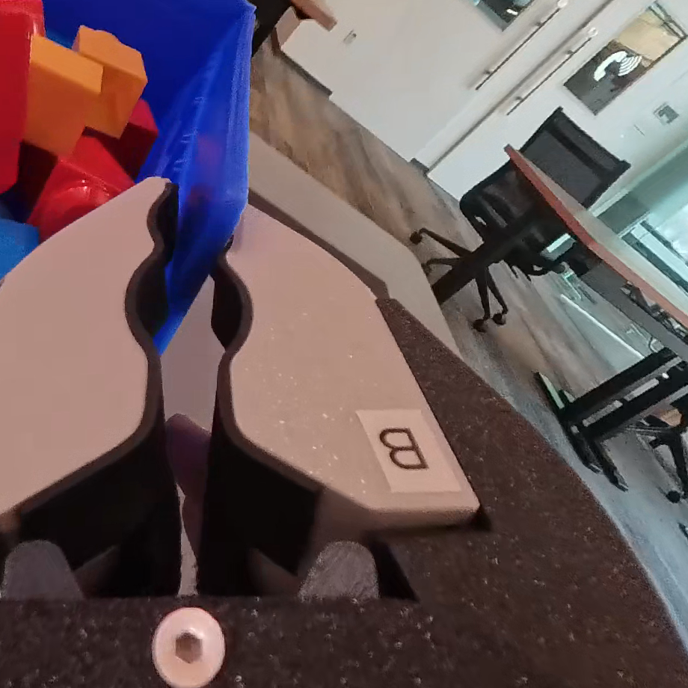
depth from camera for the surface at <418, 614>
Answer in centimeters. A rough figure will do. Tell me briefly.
Seen from the camera, the surface at <418, 614> lies at a depth of 6 centimeters.
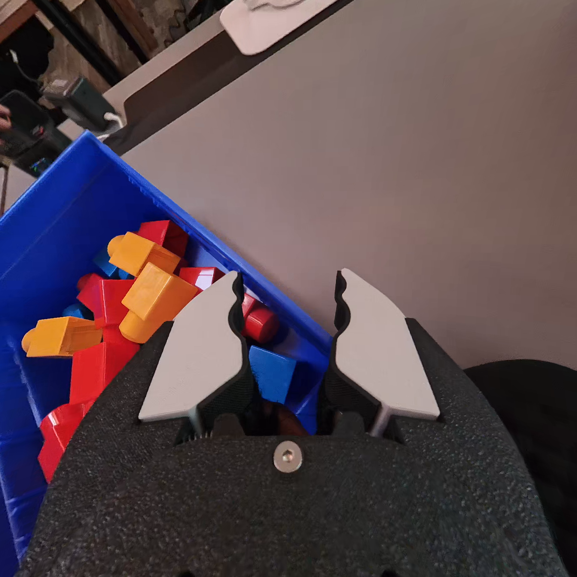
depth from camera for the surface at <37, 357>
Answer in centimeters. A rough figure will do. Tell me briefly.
Seen from the camera, the surface at <37, 357> lies at a depth of 23 centimeters.
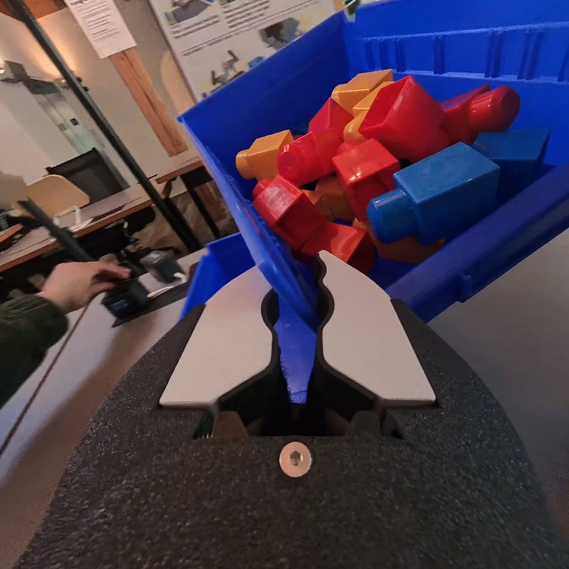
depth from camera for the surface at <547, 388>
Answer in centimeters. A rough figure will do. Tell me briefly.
Seen from the camera, the surface at <547, 388> lies at a depth of 23 centimeters.
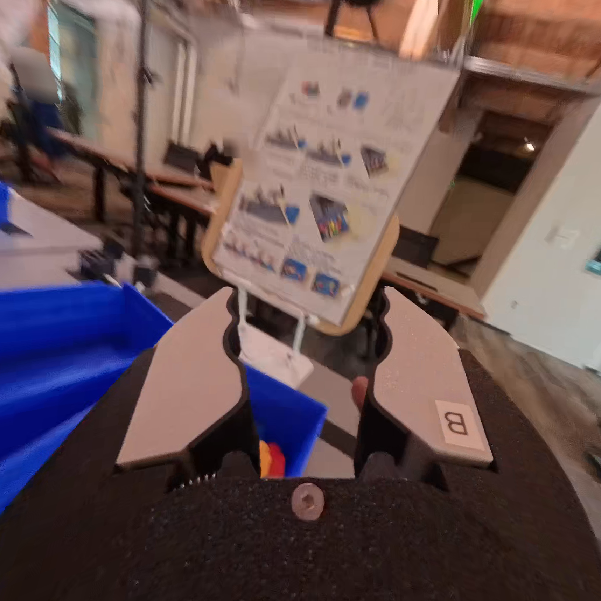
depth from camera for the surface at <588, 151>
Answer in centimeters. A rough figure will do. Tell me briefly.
Seen from the camera, the surface at <588, 151> lies at a depth of 320 centimeters.
